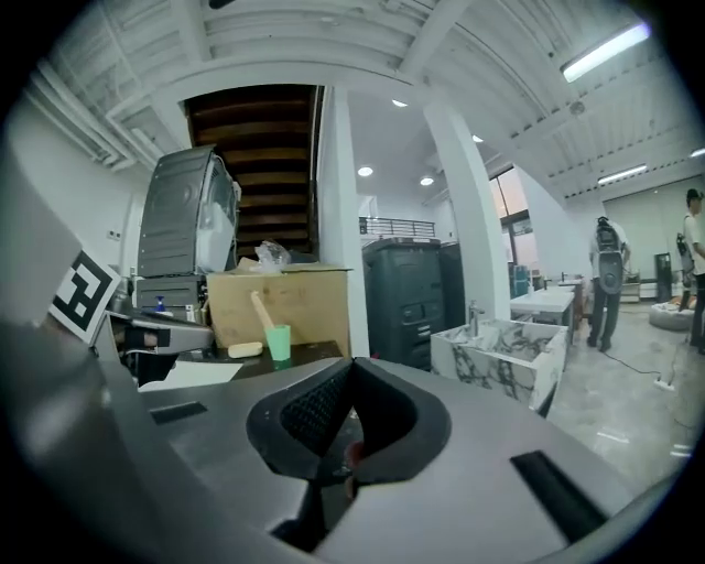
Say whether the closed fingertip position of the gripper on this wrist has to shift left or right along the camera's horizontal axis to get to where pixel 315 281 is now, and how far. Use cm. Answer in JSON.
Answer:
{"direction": "left", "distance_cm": 12.5}

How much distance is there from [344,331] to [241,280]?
16.22 inches

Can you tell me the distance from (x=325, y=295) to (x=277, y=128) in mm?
1743

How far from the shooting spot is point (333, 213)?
1.090 meters

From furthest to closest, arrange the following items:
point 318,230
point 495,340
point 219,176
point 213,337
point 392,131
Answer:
1. point 392,131
2. point 318,230
3. point 219,176
4. point 495,340
5. point 213,337

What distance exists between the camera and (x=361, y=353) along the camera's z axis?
0.830m

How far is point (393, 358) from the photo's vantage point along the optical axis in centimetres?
97.4

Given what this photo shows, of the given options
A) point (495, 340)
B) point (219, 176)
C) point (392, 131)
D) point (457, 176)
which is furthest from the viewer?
point (392, 131)

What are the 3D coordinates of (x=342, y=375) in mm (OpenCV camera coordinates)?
(-7, 61, 92)

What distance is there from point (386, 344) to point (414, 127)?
3.919m

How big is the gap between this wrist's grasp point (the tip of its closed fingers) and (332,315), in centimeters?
50.4

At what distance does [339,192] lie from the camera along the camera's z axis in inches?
33.93

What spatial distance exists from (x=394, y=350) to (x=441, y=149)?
1.576 meters

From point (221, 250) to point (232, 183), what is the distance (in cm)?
61.1

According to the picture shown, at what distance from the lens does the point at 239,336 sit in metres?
0.509

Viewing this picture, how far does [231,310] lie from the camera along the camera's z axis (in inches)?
19.62

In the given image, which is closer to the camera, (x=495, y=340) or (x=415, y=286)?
(x=495, y=340)

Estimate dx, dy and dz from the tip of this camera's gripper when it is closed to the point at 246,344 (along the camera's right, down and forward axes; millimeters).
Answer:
(-355, 181, 373)

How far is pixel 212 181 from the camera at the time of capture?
0.767 metres

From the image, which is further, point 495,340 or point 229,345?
point 495,340

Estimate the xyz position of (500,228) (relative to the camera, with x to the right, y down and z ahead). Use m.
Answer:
(0.990, -0.312, 0.886)

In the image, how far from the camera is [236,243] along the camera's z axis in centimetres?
113.6

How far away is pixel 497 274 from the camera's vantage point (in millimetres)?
842

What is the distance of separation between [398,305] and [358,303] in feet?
0.983

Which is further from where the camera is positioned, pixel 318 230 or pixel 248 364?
pixel 318 230

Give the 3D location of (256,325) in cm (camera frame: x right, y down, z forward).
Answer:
(-34.2, 17.8, 52.1)

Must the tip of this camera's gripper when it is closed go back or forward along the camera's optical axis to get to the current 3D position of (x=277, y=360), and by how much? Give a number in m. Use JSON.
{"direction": "forward", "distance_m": 0.314}
